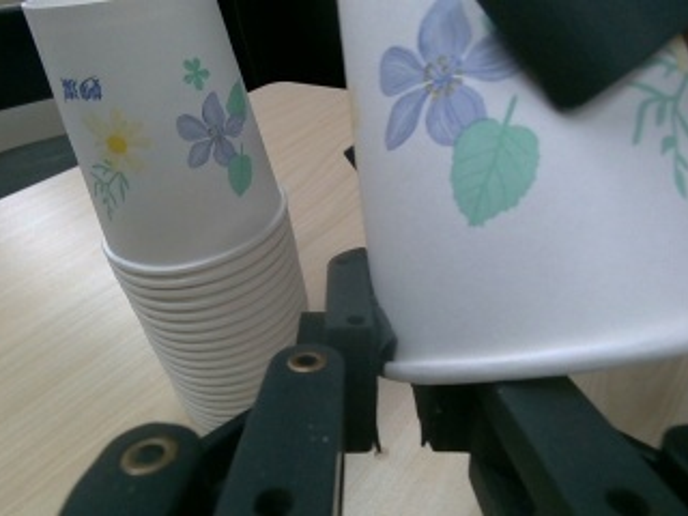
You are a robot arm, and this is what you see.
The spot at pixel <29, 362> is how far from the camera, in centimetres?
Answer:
27.0 centimetres
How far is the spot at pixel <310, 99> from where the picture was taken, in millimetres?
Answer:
593 millimetres
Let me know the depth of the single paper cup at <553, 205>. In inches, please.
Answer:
2.5 inches
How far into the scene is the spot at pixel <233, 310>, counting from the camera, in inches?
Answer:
6.9 inches
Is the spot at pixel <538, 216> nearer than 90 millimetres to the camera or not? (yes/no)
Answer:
yes
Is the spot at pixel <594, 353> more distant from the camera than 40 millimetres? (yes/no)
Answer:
yes
